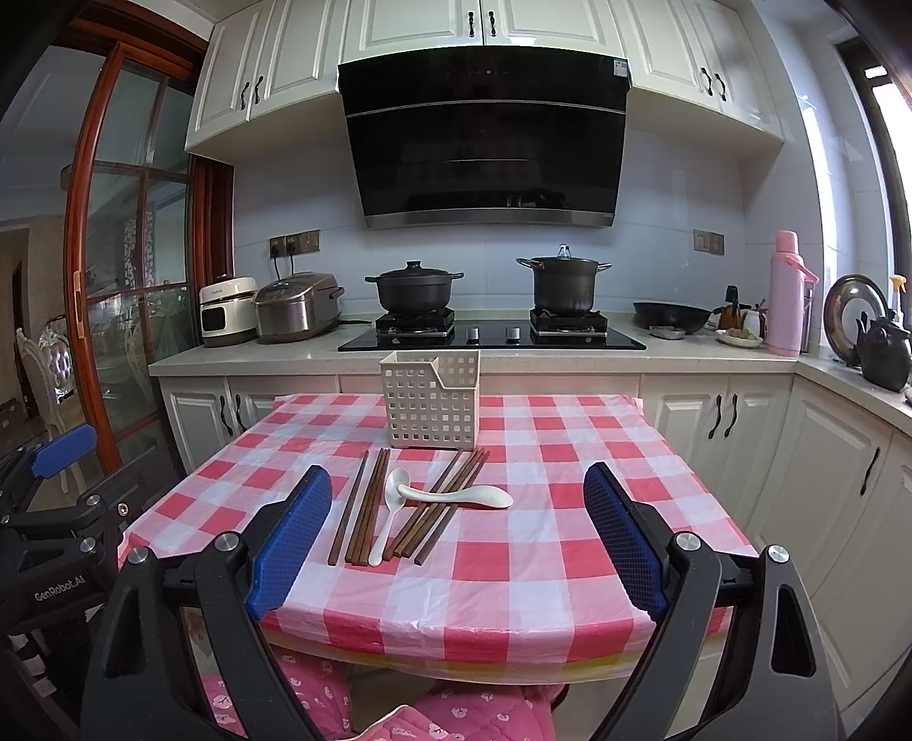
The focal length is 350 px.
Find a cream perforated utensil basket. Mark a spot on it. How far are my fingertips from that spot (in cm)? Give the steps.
Where the fingertips would meet: pixel (461, 473), depth ≈ 12.9 cm
Cream perforated utensil basket: pixel (428, 389), depth ≈ 52.6 cm
Ahead = object depth - fingertip depth = 52.6 - 12.9 = 39.7 cm
Right of the fingertips ≈ -4.5 cm
Down from the fingertips ≈ -1.8 cm
Distance = sqrt(ahead^2 + right^2 + down^2) = sqrt(39.7^2 + (-4.5)^2 + (-1.8)^2) = 40.0 cm
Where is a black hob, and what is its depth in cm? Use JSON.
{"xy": [470, 333], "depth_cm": 87.4}
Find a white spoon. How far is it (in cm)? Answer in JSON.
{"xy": [397, 477], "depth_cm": 44.5}
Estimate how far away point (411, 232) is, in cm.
125.8
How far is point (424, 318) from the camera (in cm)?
99.5
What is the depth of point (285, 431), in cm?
63.3
